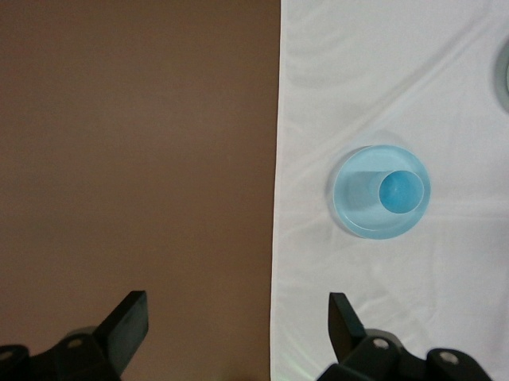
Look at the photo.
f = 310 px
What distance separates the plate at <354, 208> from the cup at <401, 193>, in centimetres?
~8.9 centimetres
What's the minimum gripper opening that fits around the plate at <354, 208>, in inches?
~7.6 inches
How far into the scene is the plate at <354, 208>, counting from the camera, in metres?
~0.604 metres
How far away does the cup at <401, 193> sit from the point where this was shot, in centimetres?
~57.2 centimetres
